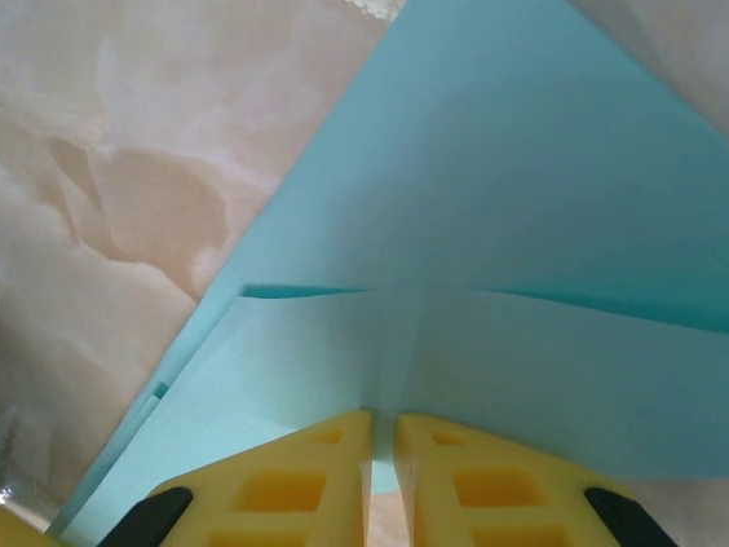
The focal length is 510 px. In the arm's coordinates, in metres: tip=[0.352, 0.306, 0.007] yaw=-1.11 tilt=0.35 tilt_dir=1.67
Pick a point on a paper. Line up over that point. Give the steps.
Paper: at (517, 185)
Where the gripper would land: (391, 434)
Offset right in the image ≈ 0.019 m
Offset up in the image ≈ 0.050 m
Image right, in the arm's axes = (cos(yaw), sin(yaw)) = (cos(-1.11), sin(-1.11)) = (0.445, -0.896)
Image up, in the arm's axes = (-sin(yaw), cos(yaw)) = (0.896, 0.445)
Move = offset right * image right + offset up * image up = 0.019 * (0.445, -0.896) + 0.050 * (0.896, 0.445) = (0.053, 0.005) m
Target = tip + move = (0.352, 0.306) + (0.053, 0.005) = (0.405, 0.311) m
Length of the move = sqrt(0.053^2 + 0.005^2) = 0.053 m
Lined up to begin with (within 0.02 m)? 0.053 >= 0.02, so no
